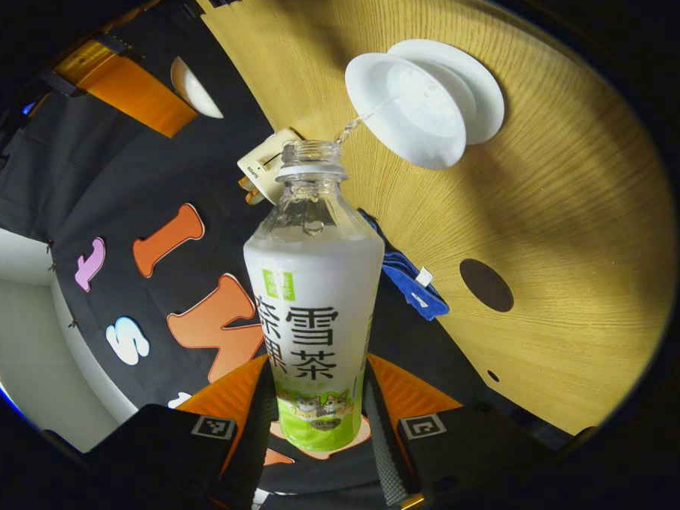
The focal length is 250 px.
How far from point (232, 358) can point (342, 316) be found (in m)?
0.606

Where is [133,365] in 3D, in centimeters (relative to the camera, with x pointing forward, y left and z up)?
(56.1, 76.4, -48.4)

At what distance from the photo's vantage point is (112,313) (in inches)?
23.23

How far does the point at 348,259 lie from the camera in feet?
0.259

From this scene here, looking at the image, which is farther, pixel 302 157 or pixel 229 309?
pixel 229 309

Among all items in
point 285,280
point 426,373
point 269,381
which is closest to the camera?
point 285,280

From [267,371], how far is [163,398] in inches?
35.37

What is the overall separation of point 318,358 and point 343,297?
0.107 feet

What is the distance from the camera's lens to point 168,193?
1.821 ft

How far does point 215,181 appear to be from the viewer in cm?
56.3

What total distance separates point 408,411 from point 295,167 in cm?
12.5

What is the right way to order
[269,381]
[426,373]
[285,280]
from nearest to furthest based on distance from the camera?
[285,280] < [269,381] < [426,373]

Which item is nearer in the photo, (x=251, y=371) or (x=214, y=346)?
(x=251, y=371)

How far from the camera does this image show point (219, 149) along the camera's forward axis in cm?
53.8

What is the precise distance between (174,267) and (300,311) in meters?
0.729

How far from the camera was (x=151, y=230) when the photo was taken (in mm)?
579

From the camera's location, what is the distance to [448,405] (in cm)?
7.9

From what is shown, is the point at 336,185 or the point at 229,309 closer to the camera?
the point at 336,185

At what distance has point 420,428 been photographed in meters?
0.061

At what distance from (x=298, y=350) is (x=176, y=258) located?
2.326 feet

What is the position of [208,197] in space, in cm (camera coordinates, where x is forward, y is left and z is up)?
(57.3, 35.8, 18.1)

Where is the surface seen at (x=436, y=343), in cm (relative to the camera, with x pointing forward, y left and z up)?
(55.8, -25.7, -25.8)

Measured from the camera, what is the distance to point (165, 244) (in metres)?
0.592
